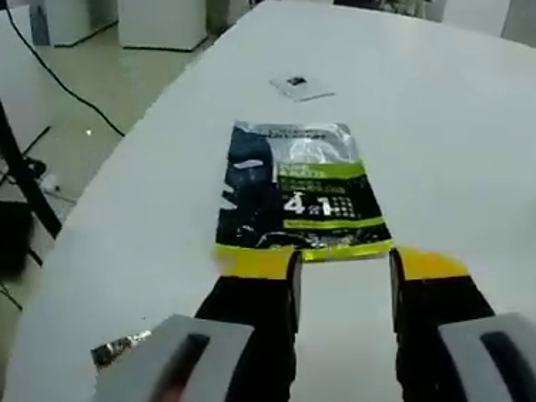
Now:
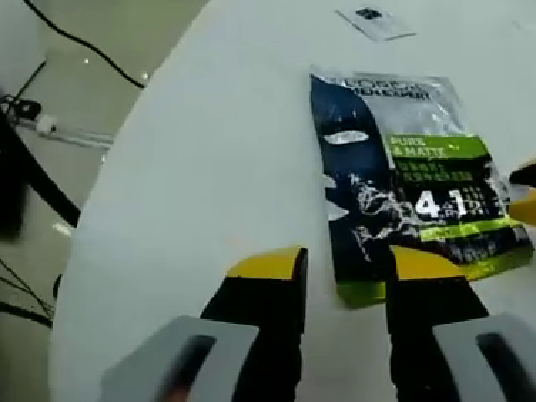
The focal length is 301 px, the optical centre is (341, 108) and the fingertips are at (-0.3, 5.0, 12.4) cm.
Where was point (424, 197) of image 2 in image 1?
[293, 200]
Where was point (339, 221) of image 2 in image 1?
[227, 214]
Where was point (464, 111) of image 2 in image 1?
[354, 147]
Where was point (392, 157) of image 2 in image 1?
[277, 175]
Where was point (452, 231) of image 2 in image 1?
[313, 224]
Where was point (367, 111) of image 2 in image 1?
[267, 148]
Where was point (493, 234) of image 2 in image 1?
[353, 230]
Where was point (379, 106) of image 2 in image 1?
[279, 144]
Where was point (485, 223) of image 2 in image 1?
[347, 222]
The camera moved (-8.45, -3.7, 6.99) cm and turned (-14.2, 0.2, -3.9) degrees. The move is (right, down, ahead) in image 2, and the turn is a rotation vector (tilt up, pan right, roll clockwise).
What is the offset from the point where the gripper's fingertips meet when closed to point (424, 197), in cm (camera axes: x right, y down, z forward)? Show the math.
Match in image 1: (293, 200)
Lens distortion: small
With the camera's turn undone = (293, 200) rotated by (14.2, -0.2, 3.9) degrees = (291, 119)
Disparity in x = 291 - 424 = -133 px
Pixels from centre = 291 - 341 = -50 px
Depth = (focal length × move right - pixels from centre × move ahead) / disparity = (301 × (-8.45) - (-50) × 6.99) / (-133) = (-2543.45 - (-349.5)) / (-133) = -2193.95 / (-133) = 16.5 cm
Right of the camera ≈ 4.8 cm
Down from the camera ≈ 5.2 cm
Offset = (right, down, depth) - fingertips = (4.8, 5.2, 16.5) - (-0.3, 5.0, 12.4) = (5.1, 0.2, 4.1) cm
Would closing now pinch that exact spot? no
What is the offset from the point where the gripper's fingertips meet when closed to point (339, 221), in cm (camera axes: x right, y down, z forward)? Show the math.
Match in image 1: (227, 214)
Lens distortion: too large to triangulate
Estimated depth ≈ 13.7 cm
Right of the camera ≈ -0.1 cm
Down from the camera ≈ 5.4 cm
Offset = (right, down, depth) - fingertips = (-0.1, 5.4, 13.7) - (-0.3, 5.0, 12.4) = (0.2, 0.4, 1.3) cm
Would closing now pinch that exact spot? maybe
